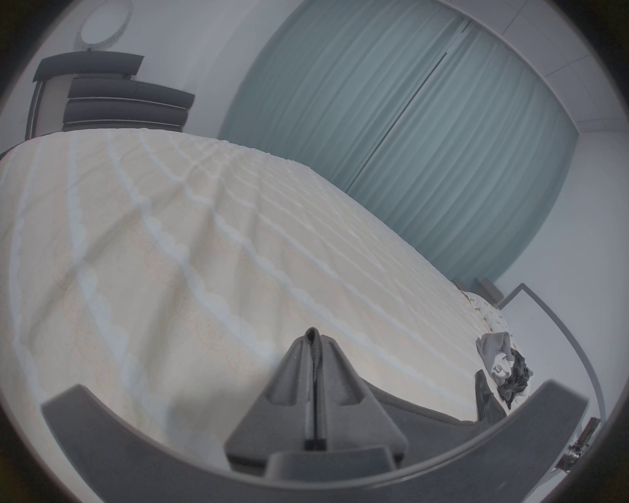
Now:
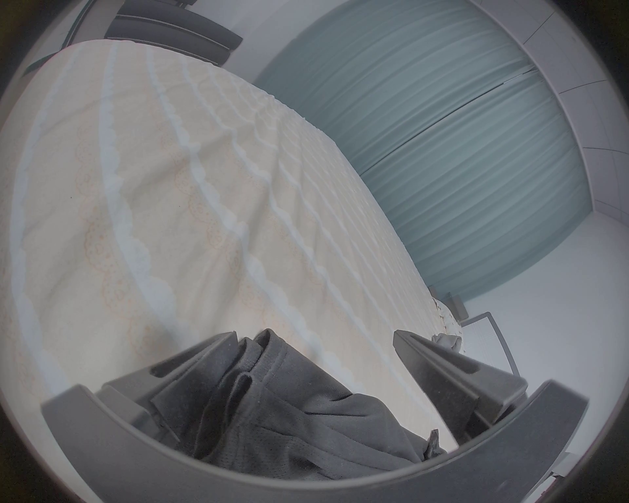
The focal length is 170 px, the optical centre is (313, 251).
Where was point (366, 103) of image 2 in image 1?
[329, 119]
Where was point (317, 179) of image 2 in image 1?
[284, 217]
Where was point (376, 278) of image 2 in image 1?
[392, 320]
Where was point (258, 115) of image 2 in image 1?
[199, 165]
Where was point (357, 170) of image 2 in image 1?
[342, 187]
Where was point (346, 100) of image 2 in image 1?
[309, 123]
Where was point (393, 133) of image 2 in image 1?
[365, 139]
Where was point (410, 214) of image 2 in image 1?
[410, 213]
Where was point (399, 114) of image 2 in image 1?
[364, 118]
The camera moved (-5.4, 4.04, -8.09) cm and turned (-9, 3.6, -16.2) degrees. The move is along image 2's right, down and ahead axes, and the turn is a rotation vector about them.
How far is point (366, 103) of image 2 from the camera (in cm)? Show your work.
In image 1: (329, 119)
Lens distortion: too large to triangulate
Estimated depth ≈ 111.9 cm
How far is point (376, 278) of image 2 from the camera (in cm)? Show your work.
In image 1: (392, 320)
Lens distortion: too large to triangulate
Estimated depth ≈ 34.6 cm
